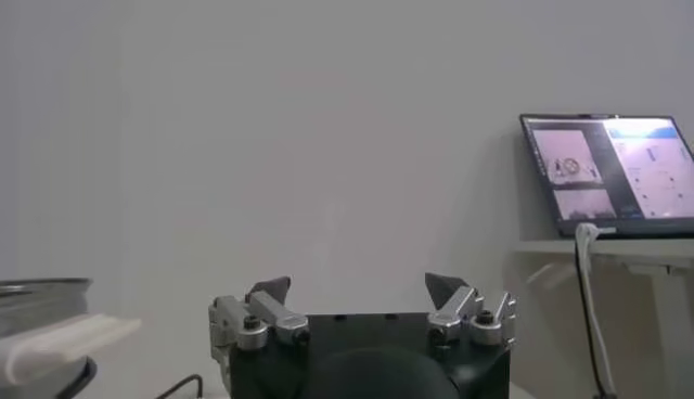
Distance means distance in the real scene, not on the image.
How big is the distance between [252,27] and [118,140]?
12.18 inches

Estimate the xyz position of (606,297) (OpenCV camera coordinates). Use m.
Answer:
(0.419, 0.149, 0.576)

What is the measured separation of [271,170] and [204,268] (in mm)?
202

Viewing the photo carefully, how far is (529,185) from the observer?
27.93 inches

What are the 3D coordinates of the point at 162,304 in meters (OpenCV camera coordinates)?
(-0.311, 0.163, 0.589)

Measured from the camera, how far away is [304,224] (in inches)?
25.01

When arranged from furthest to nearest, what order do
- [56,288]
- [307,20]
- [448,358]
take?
[307,20], [56,288], [448,358]

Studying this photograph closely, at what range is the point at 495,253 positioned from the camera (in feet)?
2.245

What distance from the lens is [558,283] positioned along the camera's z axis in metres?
0.618

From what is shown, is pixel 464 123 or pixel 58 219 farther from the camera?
pixel 464 123

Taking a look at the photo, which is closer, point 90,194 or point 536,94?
point 90,194

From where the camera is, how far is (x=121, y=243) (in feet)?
1.935

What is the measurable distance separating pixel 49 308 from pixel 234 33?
568 millimetres

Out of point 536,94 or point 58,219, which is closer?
point 58,219

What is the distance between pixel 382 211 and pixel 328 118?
0.199 meters

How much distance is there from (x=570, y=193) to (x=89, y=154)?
0.847 metres

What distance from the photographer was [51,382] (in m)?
0.233

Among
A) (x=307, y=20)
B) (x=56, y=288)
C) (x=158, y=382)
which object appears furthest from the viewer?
(x=307, y=20)

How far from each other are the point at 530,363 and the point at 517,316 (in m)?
0.092

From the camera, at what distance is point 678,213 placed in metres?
0.671

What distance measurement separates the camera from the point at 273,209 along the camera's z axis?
0.630 m

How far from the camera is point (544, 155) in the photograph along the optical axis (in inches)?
26.62

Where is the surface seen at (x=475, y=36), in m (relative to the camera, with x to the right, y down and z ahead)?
(0.258, -0.346, 0.725)
